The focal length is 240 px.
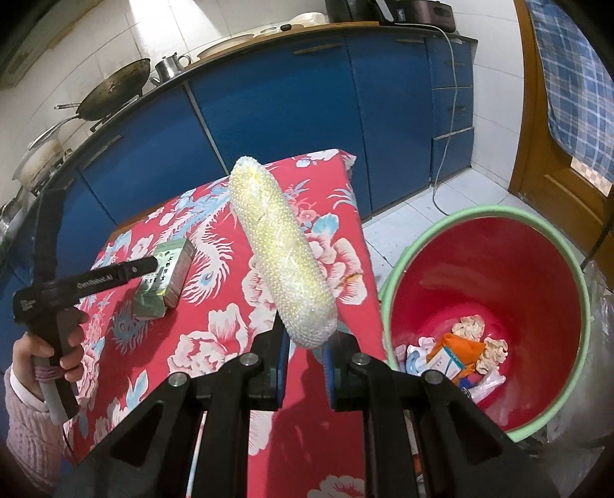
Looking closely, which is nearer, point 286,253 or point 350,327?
point 286,253

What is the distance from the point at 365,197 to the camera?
0.91m

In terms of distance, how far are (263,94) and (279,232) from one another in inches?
24.21

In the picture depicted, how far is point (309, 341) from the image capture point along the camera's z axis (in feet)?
0.27

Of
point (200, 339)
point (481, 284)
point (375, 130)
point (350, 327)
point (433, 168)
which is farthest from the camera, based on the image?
point (433, 168)

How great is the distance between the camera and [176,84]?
406 millimetres

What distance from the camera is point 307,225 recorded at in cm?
25.3

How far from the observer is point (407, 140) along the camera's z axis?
2.649ft

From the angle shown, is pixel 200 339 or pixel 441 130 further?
pixel 441 130

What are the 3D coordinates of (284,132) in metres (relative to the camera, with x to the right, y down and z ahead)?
(-0.061, -0.354, 0.621)

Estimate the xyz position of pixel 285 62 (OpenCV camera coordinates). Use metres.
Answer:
(-0.054, -0.516, 0.478)

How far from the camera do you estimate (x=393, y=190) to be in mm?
955

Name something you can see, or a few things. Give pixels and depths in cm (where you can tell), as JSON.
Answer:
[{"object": "carton", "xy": [173, 280], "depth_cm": 22.9}, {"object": "wooden door", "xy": [545, 161]}, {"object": "wok", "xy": [111, 88]}]

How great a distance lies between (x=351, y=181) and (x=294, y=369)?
30.88 inches

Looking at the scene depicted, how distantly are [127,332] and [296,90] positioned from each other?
67.5cm

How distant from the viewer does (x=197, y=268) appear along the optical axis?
0.26 meters

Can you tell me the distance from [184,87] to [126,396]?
0.64 meters

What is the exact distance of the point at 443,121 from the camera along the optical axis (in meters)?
0.81
